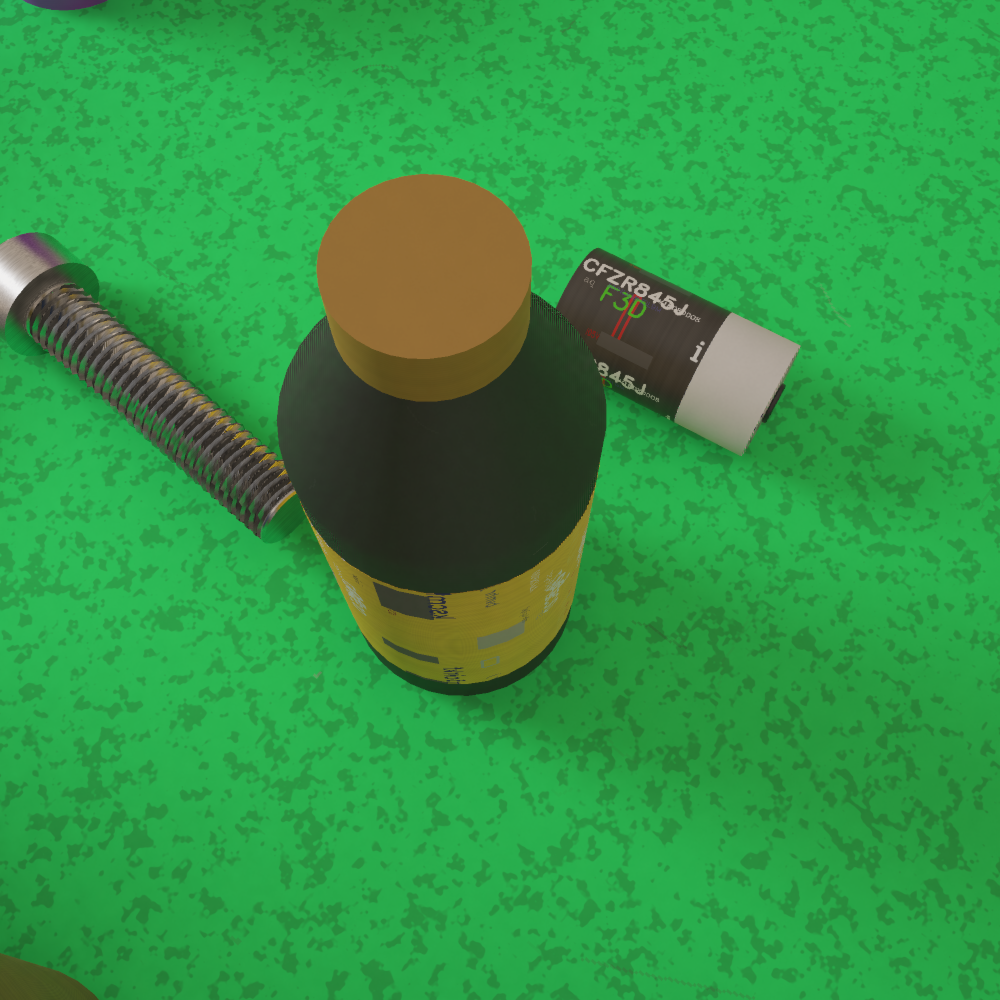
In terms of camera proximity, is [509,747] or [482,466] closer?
[482,466]

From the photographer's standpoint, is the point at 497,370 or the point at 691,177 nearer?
the point at 497,370

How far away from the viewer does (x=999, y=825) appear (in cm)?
28.0

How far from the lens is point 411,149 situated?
0.35 m

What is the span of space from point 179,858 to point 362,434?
0.15 m

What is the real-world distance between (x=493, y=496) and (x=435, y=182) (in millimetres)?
50

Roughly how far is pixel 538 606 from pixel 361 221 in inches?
4.00

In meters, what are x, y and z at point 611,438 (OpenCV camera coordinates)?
(0.031, -0.017, 0.318)

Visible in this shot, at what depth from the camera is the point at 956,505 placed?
311mm

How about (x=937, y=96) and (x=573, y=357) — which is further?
(x=937, y=96)

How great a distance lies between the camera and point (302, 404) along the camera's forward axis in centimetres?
19.0

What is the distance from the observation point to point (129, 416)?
0.30 meters

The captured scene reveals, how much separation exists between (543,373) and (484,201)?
0.03 m

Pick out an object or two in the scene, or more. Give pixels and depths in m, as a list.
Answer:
- battery (677, 350): 0.293 m

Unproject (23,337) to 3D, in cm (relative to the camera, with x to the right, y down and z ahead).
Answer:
(-13.1, -4.5, 31.4)

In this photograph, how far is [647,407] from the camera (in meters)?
0.31

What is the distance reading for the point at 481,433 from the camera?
0.17 m

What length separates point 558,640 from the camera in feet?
0.97
